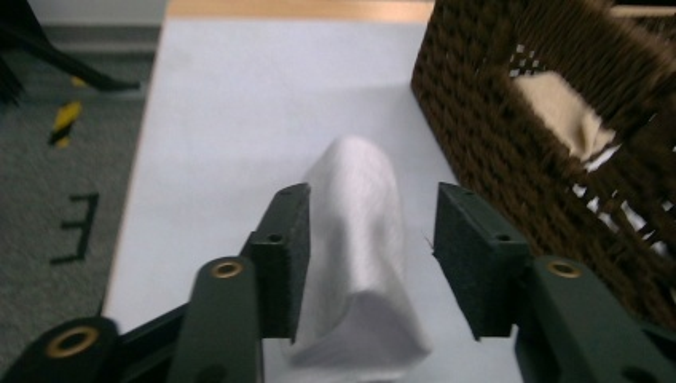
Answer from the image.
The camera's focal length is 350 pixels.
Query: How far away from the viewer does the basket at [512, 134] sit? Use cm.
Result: 18.3
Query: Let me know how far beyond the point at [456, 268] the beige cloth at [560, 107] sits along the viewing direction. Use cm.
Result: 17.7
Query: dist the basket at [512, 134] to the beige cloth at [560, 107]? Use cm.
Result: 12.2
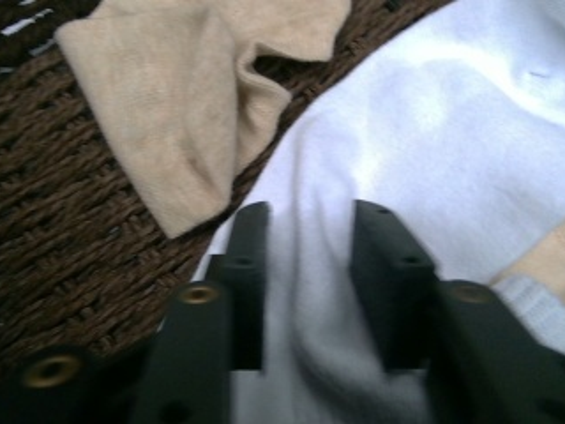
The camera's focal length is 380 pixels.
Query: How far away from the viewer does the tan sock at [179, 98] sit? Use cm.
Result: 12.7
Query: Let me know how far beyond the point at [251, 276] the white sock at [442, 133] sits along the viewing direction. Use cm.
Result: 2.7
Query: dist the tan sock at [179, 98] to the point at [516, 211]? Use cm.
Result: 10.4
